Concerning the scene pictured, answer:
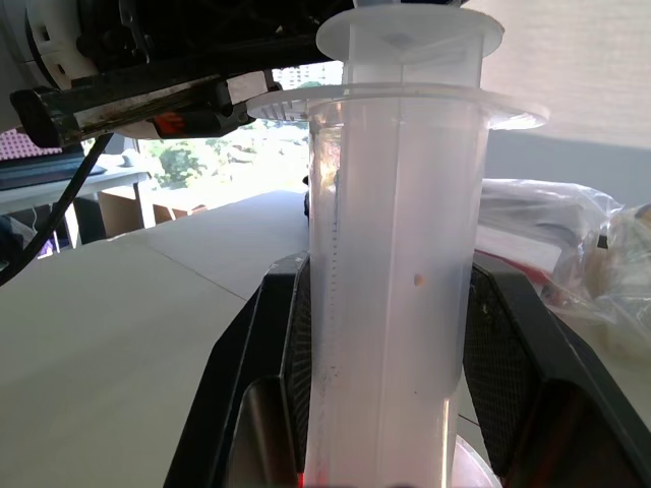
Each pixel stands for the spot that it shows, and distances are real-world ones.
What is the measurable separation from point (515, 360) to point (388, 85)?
51 mm

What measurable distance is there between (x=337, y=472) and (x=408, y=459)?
17 mm

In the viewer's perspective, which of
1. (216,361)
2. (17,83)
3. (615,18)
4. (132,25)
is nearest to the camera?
(216,361)

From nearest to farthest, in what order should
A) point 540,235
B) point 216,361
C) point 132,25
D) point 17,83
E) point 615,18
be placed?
point 216,361, point 132,25, point 17,83, point 540,235, point 615,18

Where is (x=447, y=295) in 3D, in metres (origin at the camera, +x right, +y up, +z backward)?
(0.025, -0.010, -0.079)

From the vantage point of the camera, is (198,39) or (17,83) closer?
(198,39)

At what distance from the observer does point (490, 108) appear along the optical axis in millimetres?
75

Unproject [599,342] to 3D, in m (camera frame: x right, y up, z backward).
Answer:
(0.232, -0.082, -0.331)

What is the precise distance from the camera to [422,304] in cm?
7.9

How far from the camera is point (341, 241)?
0.266 feet

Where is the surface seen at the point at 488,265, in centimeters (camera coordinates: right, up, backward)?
(3.5, -0.5, -8.3)

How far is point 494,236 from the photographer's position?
1.369 feet

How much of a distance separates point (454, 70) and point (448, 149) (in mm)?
17

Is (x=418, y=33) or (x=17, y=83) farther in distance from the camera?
(x=17, y=83)

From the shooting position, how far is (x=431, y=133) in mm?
73

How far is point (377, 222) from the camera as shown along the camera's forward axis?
77 mm

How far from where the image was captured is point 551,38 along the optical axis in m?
0.649

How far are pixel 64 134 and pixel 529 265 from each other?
1.290 ft

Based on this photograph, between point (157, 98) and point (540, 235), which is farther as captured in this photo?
point (540, 235)

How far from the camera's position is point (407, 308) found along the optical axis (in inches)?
3.10

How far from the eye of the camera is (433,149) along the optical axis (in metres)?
0.074

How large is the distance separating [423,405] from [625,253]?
0.365 meters

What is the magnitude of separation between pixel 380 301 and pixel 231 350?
0.099 ft
